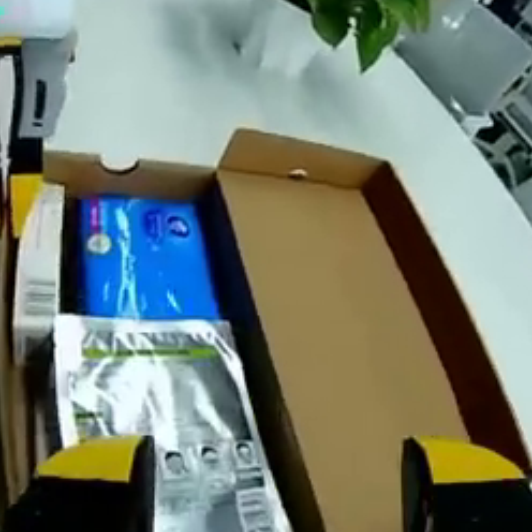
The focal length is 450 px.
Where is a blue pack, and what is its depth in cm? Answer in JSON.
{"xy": [144, 256], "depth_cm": 31.1}
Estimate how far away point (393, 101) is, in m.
0.88
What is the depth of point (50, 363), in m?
0.24
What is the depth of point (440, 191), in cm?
71.7
